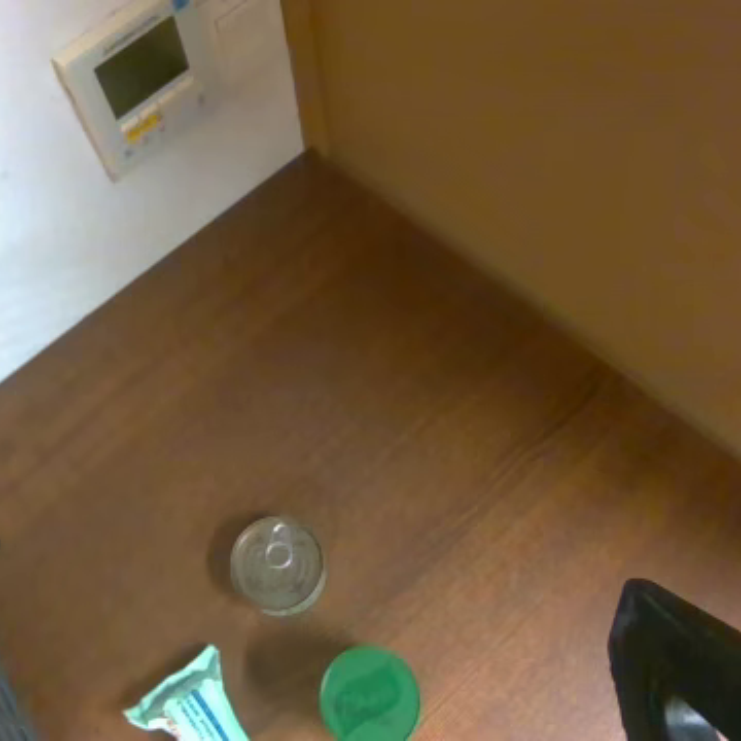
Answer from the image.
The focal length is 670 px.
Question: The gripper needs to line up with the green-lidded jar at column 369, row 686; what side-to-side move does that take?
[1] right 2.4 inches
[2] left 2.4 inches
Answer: [1]

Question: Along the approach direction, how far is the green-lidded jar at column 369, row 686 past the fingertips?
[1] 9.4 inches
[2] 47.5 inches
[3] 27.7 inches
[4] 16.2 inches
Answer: [1]

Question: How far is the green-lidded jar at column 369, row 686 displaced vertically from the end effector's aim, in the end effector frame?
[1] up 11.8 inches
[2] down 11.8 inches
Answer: [2]

